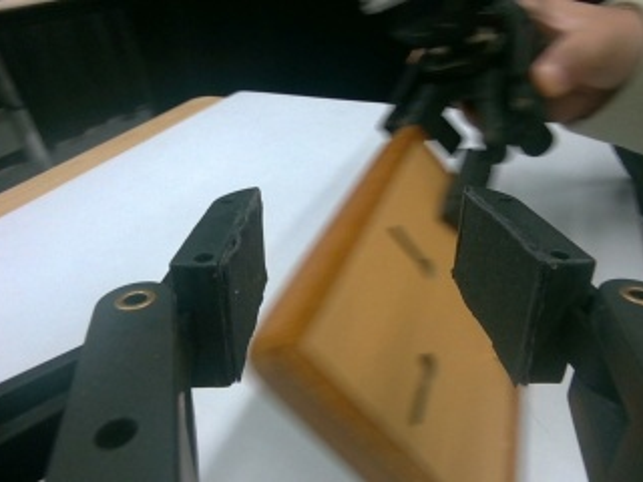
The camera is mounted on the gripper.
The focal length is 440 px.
[INFO] 3D dist the surface at x=109, y=45 to the surface at x=193, y=101: 160.5 centimeters
[INFO] 3D dist the surface at x=346, y=157 to the surface at x=609, y=83: 25.3 centimeters
[INFO] 3D dist the surface at x=45, y=322 to the surface at x=157, y=87: 121.7 centimeters
[INFO] front-most of the surface at x=47, y=103, the surface at x=609, y=83: The surface at x=609, y=83
[INFO] the surface at x=45, y=322 compared to the surface at x=157, y=87, nearer: The surface at x=45, y=322
[INFO] the surface at x=193, y=101 or the surface at x=109, y=45 farther away: The surface at x=109, y=45
[INFO] the surface at x=346, y=157 depth (from camera): 46.1 centimeters
